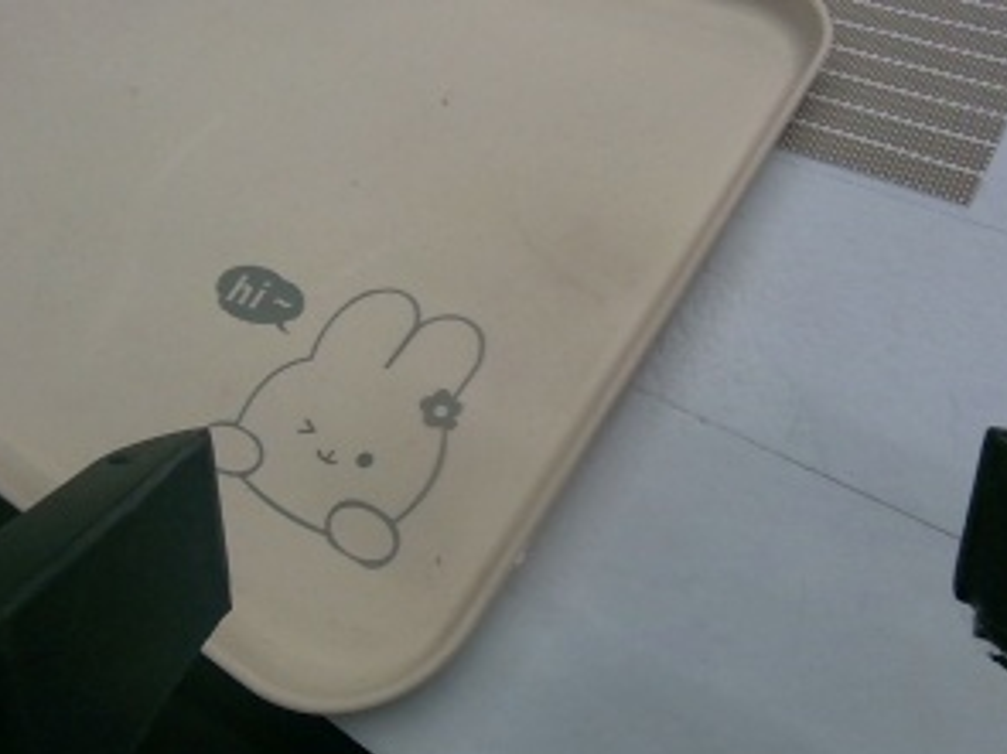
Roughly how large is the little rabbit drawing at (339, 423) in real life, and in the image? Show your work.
Physical span: about 7.0 cm
Edge pixels: (289, 516), (409, 298)
Apparent span = sqrt((409 - 289)^2 + (516 - 298)^2) = 249 px
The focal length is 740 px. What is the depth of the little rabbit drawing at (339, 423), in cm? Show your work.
Depth = focal length * physical span / apparent span = 740 * 7.0 / 249 = 20.8 cm
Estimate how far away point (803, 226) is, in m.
0.21
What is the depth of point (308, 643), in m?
0.17
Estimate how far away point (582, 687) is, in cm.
16.3
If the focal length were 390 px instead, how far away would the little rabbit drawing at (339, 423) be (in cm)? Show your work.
Depth = focal length * physical span / apparent span = 390 * 7.0 / 249 = 11.0 cm
